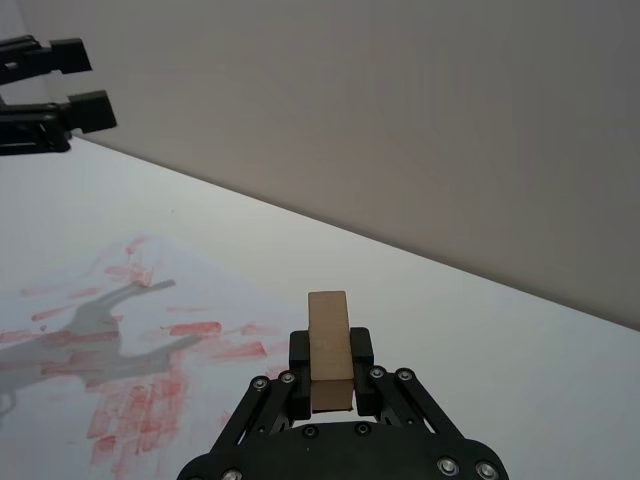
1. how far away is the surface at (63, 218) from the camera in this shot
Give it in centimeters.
Approx. 48.9 centimeters
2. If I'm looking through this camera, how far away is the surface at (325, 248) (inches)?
Approx. 17.5 inches
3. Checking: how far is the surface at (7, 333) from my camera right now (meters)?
Approx. 0.327 meters
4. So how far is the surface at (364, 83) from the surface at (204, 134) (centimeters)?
Approx. 26.1 centimeters
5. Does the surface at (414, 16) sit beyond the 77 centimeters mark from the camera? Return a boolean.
False
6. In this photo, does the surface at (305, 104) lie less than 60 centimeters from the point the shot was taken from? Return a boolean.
True
